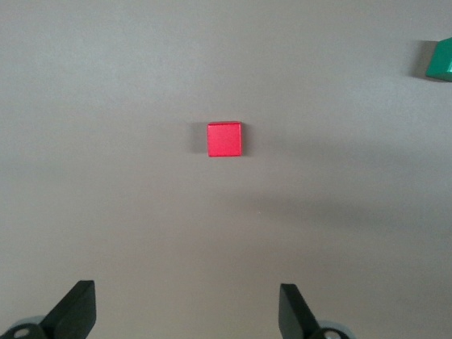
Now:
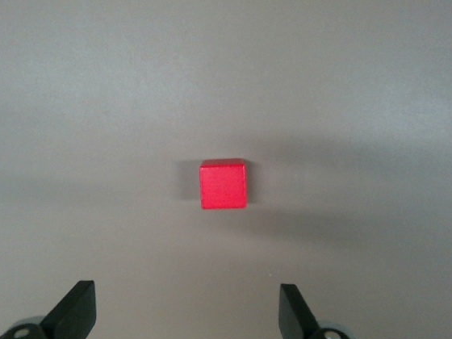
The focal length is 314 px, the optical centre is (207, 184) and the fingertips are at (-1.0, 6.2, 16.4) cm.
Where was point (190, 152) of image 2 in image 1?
[200, 116]
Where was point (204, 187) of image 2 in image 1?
[210, 140]
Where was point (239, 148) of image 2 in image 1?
[237, 113]
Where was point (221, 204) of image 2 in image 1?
[223, 153]
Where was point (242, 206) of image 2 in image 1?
[239, 154]
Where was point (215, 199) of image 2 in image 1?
[218, 149]
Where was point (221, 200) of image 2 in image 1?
[223, 149]
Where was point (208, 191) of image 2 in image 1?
[213, 143]
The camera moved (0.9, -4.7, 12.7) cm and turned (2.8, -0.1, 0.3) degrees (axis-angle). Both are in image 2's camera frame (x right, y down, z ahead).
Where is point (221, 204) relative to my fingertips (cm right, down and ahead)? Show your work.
In image 1: (223, 153)
Lens distortion: small
With the camera's turn undone = (223, 153) rotated by (-2.8, 0.1, -0.3) degrees = (223, 168)
Disparity in y = 168 - 204 = -36 px
Pixels from centre = 168 - 184 = -16 px
Depth = (focal length * move down - pixels from centre * move ahead) / disparity = (314 * (-4.7) - (-16) * 12.7) / (-36) = (-1475.8 - (-203.2)) / (-36) = -1272.6 / (-36) = 35.3 cm
Right of the camera = (x - centre x) * depth / focal length = (221 - 207) * 35.3 / 314 = 1.6 cm
Down from the camera = (y - centre y) * depth / focal length = (204 - 184) * 35.3 / 314 = 2.2 cm
Offset = (right, down, depth) - fingertips = (1.6, 2.2, 35.3) - (-1.0, 6.2, 16.4) = (2.6, -4.0, 18.9) cm
If I closed now, would that point be between the fingertips? no
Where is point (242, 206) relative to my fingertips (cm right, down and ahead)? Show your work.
In image 1: (239, 154)
Lens distortion: small
With the camera's turn undone = (239, 154) rotated by (-2.8, 0.1, -0.3) degrees = (239, 169)
Disparity in y = 169 - 206 = -37 px
Pixels from centre = 169 - 184 = -15 px
Depth = (focal length * move down - pixels from centre * move ahead) / disparity = (314 * (-4.7) - (-15) * 12.7) / (-37) = (-1475.8 - (-190.5)) / (-37) = -1285.3 / (-37) = 34.7 cm
Right of the camera = (x - centre x) * depth / focal length = (242 - 207) * 34.7 / 314 = 3.9 cm
Down from the camera = (y - centre y) * depth / focal length = (206 - 184) * 34.7 / 314 = 2.4 cm
Offset = (right, down, depth) - fingertips = (3.9, 2.4, 34.7) - (-1.0, 6.2, 16.4) = (4.9, -3.8, 18.3) cm
If I closed now, would that point be between the fingertips? no
